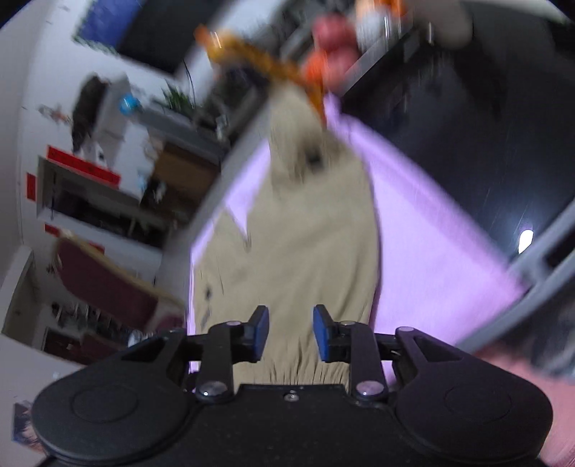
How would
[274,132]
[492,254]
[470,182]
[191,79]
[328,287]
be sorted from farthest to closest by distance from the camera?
1. [191,79]
2. [274,132]
3. [328,287]
4. [470,182]
5. [492,254]

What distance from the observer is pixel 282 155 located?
1.423 ft

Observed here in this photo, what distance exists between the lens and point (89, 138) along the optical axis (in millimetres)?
1895

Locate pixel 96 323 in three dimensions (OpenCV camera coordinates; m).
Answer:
(-3.834, 1.451, 4.031)

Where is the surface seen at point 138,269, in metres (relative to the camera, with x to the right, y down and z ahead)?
(-2.295, 0.311, 3.503)

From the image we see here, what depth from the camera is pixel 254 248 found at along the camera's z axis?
49.5 centimetres

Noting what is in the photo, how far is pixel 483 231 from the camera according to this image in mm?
197

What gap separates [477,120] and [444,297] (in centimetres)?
20.4

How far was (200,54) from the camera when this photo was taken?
68.51 inches

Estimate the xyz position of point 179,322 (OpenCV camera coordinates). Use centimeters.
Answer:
(-34.1, 22.1, 73.0)

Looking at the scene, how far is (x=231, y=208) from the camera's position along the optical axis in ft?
2.264

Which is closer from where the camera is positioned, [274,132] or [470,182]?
[470,182]

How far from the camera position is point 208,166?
2.333 meters

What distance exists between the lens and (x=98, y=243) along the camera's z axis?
10.157 ft

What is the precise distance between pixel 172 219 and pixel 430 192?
108.68 inches

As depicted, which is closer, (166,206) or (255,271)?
(255,271)

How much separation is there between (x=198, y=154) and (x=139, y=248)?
1964 millimetres

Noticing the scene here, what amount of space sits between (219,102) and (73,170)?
1954 mm

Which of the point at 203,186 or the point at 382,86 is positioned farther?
the point at 203,186

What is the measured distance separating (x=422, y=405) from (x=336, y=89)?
1.518 feet

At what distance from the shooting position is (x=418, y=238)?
0.248 meters

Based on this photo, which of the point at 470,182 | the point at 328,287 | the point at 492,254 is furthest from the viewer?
the point at 328,287

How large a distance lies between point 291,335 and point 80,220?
14.502 ft
